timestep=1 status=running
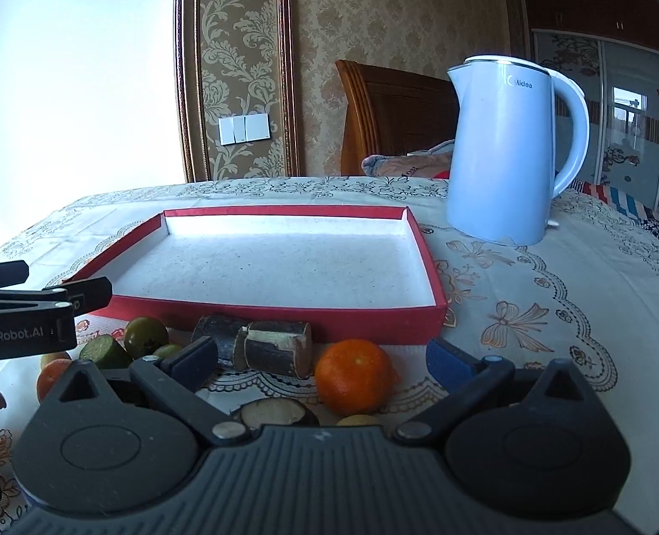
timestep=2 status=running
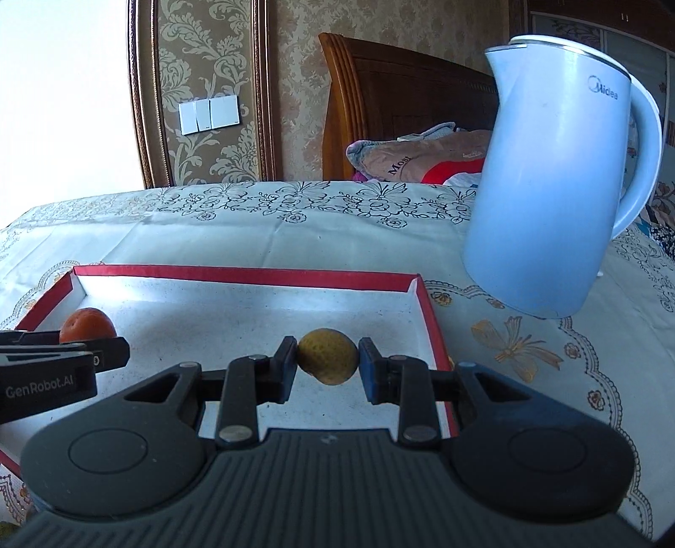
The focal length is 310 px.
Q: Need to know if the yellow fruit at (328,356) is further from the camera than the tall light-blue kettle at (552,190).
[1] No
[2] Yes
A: 1
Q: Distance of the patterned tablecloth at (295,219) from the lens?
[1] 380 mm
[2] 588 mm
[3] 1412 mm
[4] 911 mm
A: 1
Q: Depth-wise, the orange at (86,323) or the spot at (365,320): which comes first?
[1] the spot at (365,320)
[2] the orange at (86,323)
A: 2
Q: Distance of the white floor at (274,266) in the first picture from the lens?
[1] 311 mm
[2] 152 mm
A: 1
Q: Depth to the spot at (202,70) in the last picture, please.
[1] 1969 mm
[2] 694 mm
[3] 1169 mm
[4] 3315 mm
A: 2
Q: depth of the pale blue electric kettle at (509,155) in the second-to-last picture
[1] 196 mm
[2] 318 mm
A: 2
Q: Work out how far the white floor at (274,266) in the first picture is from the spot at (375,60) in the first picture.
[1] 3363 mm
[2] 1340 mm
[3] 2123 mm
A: 2
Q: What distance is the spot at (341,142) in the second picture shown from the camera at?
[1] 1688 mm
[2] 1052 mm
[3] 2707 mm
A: 2
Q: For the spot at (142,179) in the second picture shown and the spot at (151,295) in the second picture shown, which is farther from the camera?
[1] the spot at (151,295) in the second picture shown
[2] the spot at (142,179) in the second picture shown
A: 2
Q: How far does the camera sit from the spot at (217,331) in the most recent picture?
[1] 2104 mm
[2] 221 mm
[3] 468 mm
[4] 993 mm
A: 2
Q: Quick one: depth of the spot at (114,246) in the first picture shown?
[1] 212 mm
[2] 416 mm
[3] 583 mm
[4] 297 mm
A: 4
